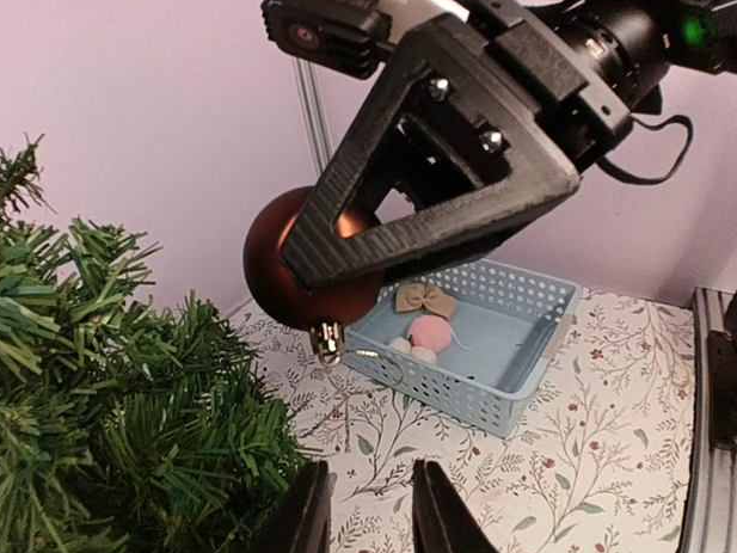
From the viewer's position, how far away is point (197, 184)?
2.013 ft

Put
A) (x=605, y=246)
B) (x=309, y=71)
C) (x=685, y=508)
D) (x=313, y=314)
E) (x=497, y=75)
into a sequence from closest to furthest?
(x=497, y=75) < (x=313, y=314) < (x=685, y=508) < (x=605, y=246) < (x=309, y=71)

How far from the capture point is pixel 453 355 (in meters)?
0.520

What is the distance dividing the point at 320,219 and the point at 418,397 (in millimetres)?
395

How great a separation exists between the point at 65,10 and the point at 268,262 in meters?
0.566

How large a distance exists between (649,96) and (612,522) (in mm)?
361

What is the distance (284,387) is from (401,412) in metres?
0.164

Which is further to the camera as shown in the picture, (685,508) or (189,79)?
(189,79)

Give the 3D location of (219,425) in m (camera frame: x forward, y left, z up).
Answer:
(0.133, 0.053, -0.053)

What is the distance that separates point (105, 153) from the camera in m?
0.472

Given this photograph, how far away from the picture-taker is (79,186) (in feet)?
1.481

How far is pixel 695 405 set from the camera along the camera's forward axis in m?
0.364

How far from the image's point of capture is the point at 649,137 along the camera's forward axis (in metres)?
0.466

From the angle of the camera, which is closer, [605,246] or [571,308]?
[571,308]

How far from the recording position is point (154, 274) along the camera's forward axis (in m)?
0.578

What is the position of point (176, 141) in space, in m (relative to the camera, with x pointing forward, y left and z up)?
(0.563, 0.300, 0.209)

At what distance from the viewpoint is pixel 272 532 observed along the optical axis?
6.3 cm

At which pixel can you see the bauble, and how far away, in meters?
[276, 278], 0.117 meters

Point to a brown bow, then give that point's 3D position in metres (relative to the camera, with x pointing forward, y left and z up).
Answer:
(424, 299), at (0.611, -0.085, -0.034)
